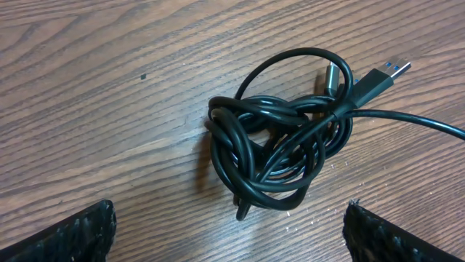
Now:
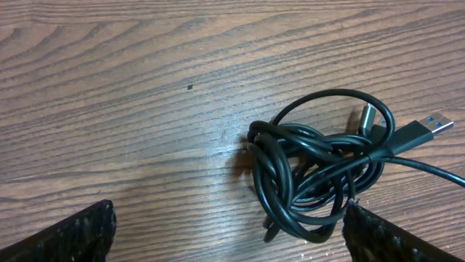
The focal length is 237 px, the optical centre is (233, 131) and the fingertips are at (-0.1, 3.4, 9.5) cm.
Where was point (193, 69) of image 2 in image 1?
[144, 57]
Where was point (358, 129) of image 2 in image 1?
[324, 91]
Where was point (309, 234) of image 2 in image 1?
[278, 203]
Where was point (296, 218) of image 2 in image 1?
[261, 188]
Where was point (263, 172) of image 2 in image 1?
[220, 147]
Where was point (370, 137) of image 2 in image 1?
[335, 96]
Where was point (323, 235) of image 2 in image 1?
[295, 200]
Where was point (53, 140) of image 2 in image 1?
[0, 157]
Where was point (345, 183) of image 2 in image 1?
[317, 148]
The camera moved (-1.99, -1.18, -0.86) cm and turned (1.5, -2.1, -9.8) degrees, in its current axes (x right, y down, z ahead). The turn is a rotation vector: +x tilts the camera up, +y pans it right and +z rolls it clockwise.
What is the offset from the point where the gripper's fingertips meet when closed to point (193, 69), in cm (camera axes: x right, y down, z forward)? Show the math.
Match in image 1: (144, 57)
Lens distortion: small
Corrected for the turn = (144, 57) rotated by (-1.5, 2.1, 9.8) degrees = (167, 52)
Parallax in x = 167 − 193 = -26 px
Pixels from centre = 167 − 233 = -66 px
Depth = (focal length × move right − pixels from centre × move ahead) ÷ parallax = (237 × (-1.99) − (-66) × (-0.86)) ÷ (-26) = (-471.63 − 56.76) ÷ (-26) = -528.39 ÷ (-26) = 20.3 cm
Right of the camera = (x − centre x) × depth ÷ focal length = (193 − 233) × 20.3 ÷ 237 = -3.4 cm
Down from the camera = (y − centre y) × depth ÷ focal length = (69 − 131) × 20.3 ÷ 237 = -5.3 cm
Offset = (right, down, depth) − fingertips = (-3.4, -5.3, 20.3) − (-0.1, 3.4, 9.5) = (-3.3, -8.7, 10.8) cm
Between the fingers? no
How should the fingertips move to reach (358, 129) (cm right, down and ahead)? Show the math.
Match in image 1: (324, 91)
Lens distortion: small
Corrected for the turn = (324, 91) rotated by (-1.5, 2.1, 9.8) degrees = (339, 114)
Parallax in x = 339 − 358 = -19 px
Pixels from centre = 339 − 233 = 106 px
Depth = (focal length × move right − pixels from centre × move ahead) ÷ parallax = (237 × (-1.99) − 106 × (-0.86)) ÷ (-19) = (-471.63 − (-91.16)) ÷ (-19) = -380.47 ÷ (-19) = 20.0 cm
Right of the camera = (x − centre x) × depth ÷ focal length = (358 − 233) × 20.0 ÷ 237 = 10.5 cm
Down from the camera = (y − centre y) × depth ÷ focal length = (129 − 131) × 20.0 ÷ 237 = -0.2 cm
Offset = (right, down, depth) − fingertips = (10.5, -0.2, 20.0) − (-0.1, 3.4, 9.5) = (10.6, -3.6, 10.5) cm
Between the fingers? no
